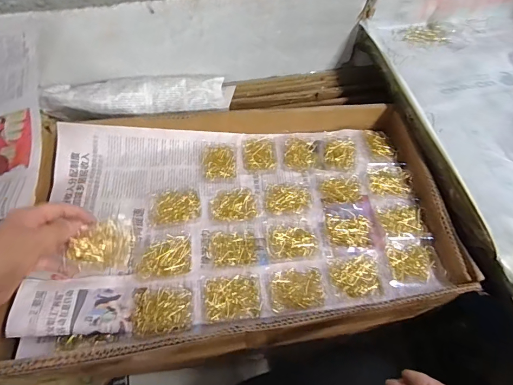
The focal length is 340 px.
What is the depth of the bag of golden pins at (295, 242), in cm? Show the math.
Endpoints: (266, 242), (318, 242)
Real size ≈ 7.4 cm
Apparent size = 318 - 266 = 52 px
Distance = focal length * real size / apparent size = 340 * 7.4 / 52 = 48.4 cm
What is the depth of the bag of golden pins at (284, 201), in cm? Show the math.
Endpoints: (263, 199), (311, 199)
Real size ≈ 7.2 cm
Apparent size = 311 - 263 = 48 px
Distance = focal length * real size / apparent size = 340 * 7.2 / 48 = 51.0 cm
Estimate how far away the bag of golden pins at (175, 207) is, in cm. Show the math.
Endpoints: (150, 210), (200, 205)
Real size ≈ 7.2 cm
Apparent size = sqrt((200 - 150)^2 + (210 - 205)^2) = 50 px
Distance = focal length * real size / apparent size = 340 * 7.2 / 50 = 49.0 cm
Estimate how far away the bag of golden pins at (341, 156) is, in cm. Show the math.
Endpoints: (339, 138), (339, 171)
Real size ≈ 5.4 cm
Apparent size = 171 - 138 = 33 px
Distance = focal length * real size / apparent size = 340 * 5.4 / 33 = 55.6 cm
